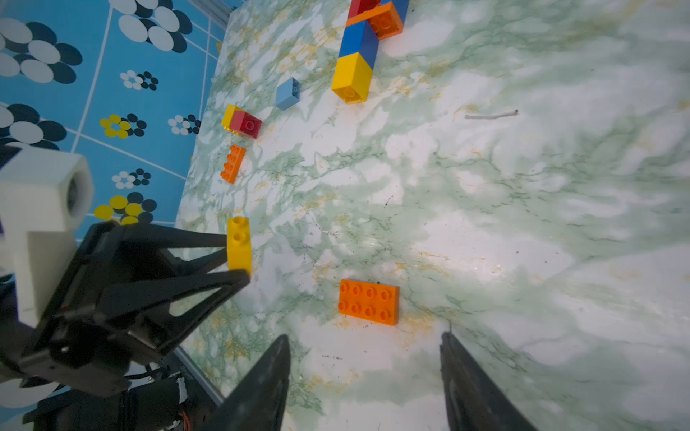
Please estimate the fingertips' distance from the orange plate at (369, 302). Use cm.
Answer: Close to 13.6 centimeters.
